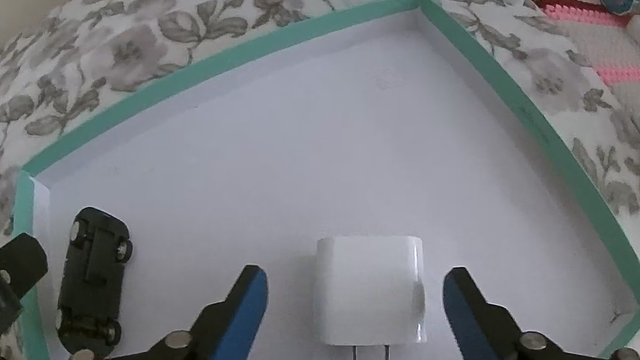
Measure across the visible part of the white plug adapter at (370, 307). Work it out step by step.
Real size ≈ 4.1 cm
Endpoints: (315, 310), (425, 306)
Size in pixels = √((425 − 315)² + (310 − 306)²) = 110 px
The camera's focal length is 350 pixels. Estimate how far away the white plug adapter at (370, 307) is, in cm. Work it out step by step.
Distance = focal length × real size ÷ size in pixels = 350 × 4.1 ÷ 110 = 13.0 cm
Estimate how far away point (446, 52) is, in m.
0.21
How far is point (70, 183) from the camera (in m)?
0.17
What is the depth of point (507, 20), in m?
0.24
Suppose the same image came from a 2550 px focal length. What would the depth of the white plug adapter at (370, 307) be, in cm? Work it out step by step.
Distance = focal length × real size ÷ size in pixels = 2550 × 4.1 ÷ 110 = 95.0 cm
